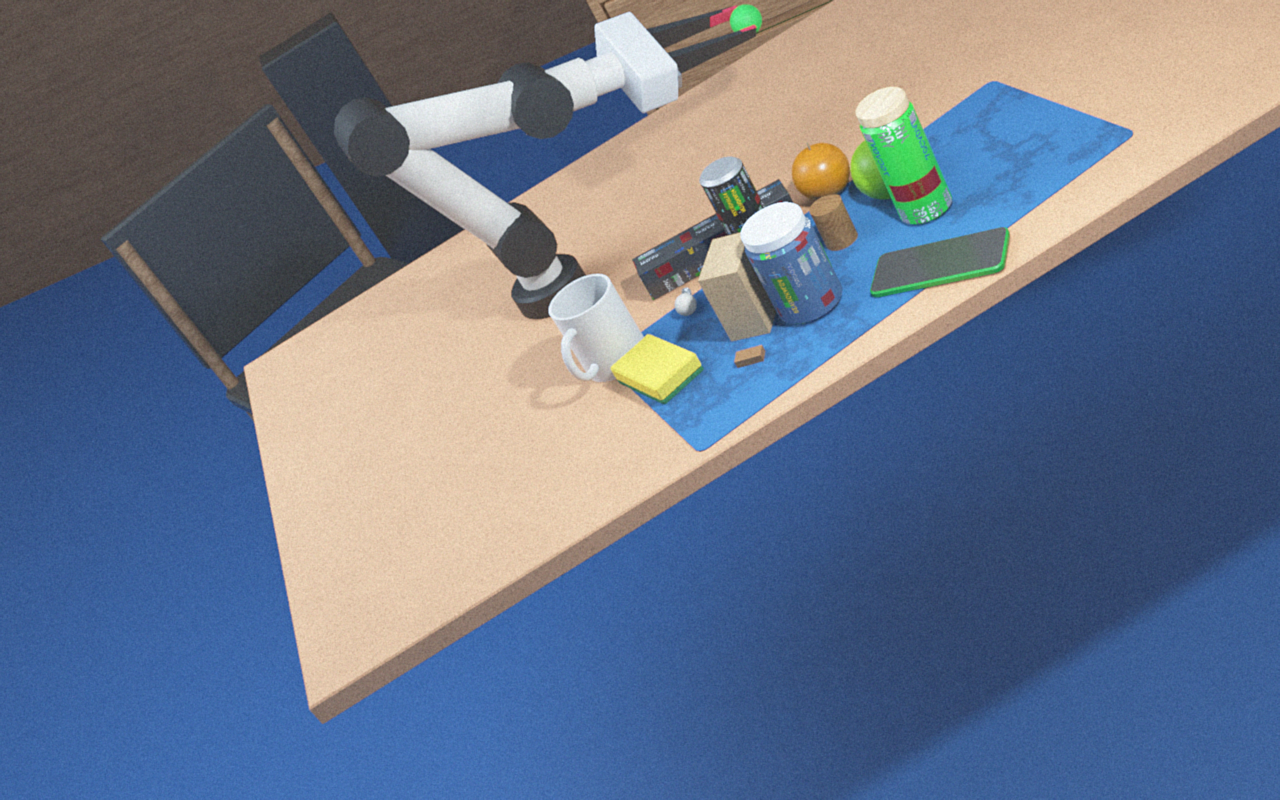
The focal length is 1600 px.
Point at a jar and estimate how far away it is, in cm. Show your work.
Position in the image: (903, 156)
Edges: (875, 91), (931, 221)
Size in pixels = √((931 − 875)² + (221 − 91)²) = 142 px
Physical size ≈ 15.8 cm
Depth = focal length × physical size / size in pixels = 1600 × 15.8 / 142 = 178.0 cm
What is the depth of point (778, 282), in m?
1.708
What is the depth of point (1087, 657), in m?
2.307
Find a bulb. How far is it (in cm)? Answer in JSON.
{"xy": [685, 303], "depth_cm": 185.0}
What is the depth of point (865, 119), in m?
1.711
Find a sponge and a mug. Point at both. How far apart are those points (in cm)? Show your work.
Sponge: pixel (657, 369), depth ≈ 176.5 cm
Mug: pixel (593, 327), depth ≈ 179.5 cm
Offset in the image plane ≈ 8.6 cm
Depth offset = 179.5 − 176.5 = 3.0 cm
Distance = √(offset in the image plane² + depth offset²) = √(8.6² + 3.0²) = 9.1 cm
